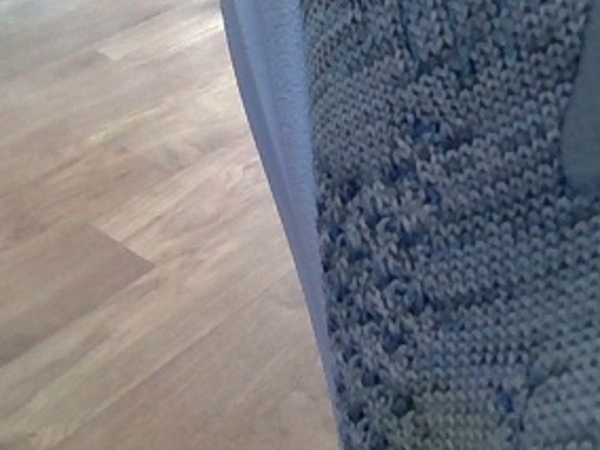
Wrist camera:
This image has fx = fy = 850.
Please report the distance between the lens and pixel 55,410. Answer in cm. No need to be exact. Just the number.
70
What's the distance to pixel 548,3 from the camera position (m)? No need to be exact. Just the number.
0.07
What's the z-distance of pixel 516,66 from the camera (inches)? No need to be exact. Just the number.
3
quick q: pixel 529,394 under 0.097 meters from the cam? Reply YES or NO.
YES
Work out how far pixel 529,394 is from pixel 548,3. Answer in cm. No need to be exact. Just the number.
3
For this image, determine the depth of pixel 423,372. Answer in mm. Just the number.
72
